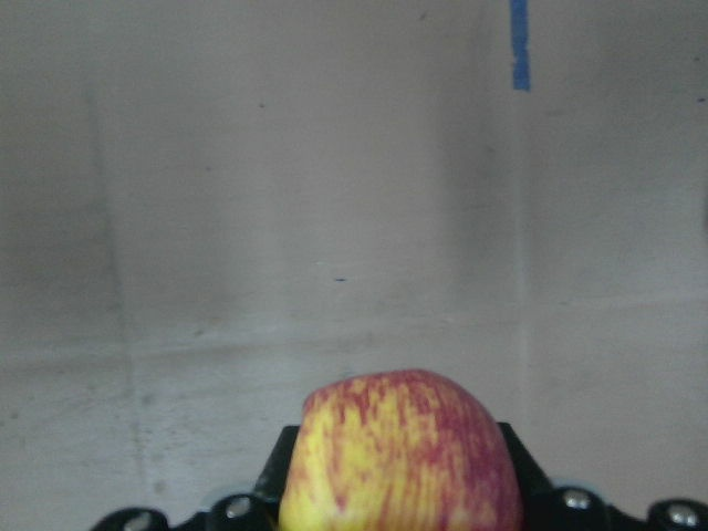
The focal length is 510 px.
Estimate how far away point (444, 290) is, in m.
0.313
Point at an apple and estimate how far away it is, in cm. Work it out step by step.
Location: (399, 450)
Opposite edges: (293, 450), (507, 450)
Apparent span = 507 − 293 = 214 px
Actual span ≈ 5.1 cm
Depth = focal length × actual span ÷ apparent span = 510 × 5.1 ÷ 214 = 12.2 cm
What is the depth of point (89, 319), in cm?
30.9
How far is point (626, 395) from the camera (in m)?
0.326
